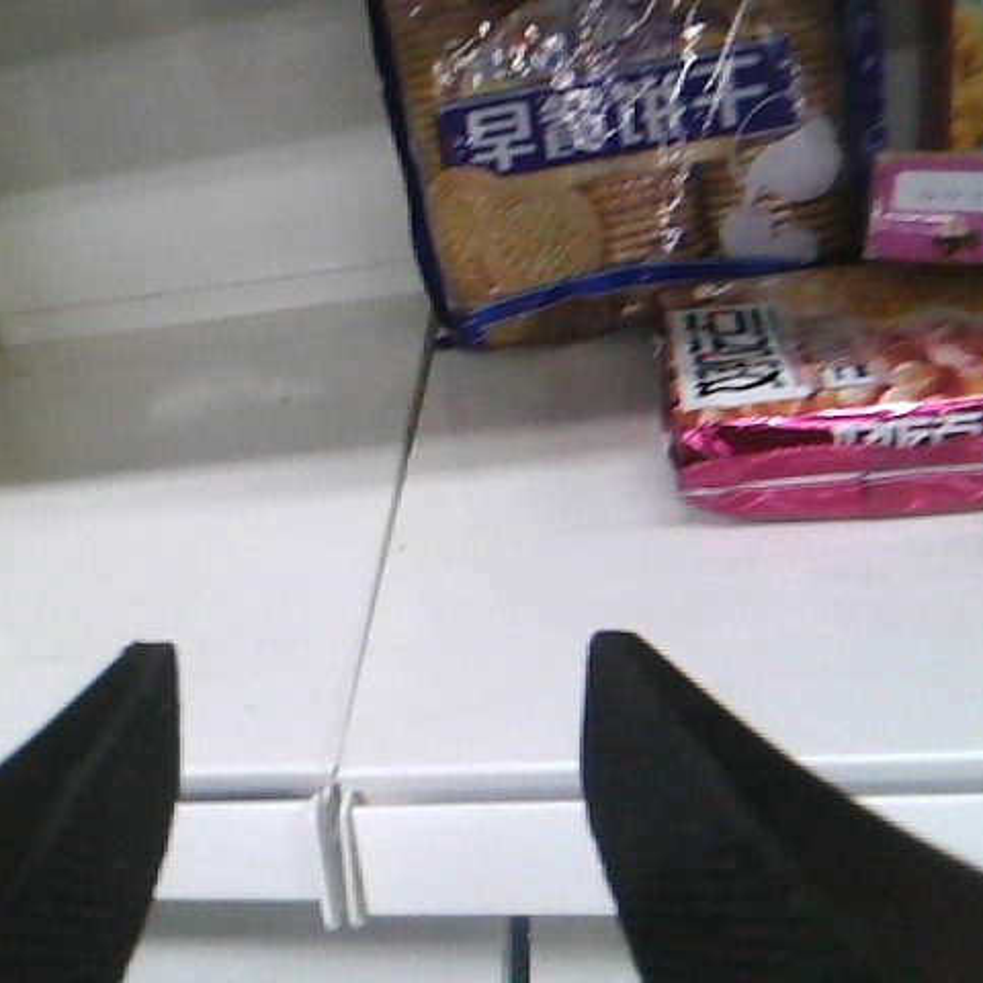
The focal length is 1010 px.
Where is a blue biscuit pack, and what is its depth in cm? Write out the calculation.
Pixel: (631, 166)
Edges: (405, 175), (841, 139)
Apparent span = √((841 - 405)² + (175 - 139)²) = 437 px
Actual span ≈ 17.7 cm
Depth = focal length · actual span / apparent span = 1010 · 17.7 / 437 = 40.9 cm
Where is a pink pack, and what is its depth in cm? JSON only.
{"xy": [846, 400], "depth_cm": 28.1}
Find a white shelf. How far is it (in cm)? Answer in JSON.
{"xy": [132, 594], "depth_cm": 35.5}
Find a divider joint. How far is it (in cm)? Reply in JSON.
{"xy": [345, 848], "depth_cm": 25.5}
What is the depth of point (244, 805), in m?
0.268
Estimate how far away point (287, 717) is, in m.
0.286
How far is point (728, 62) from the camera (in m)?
0.394
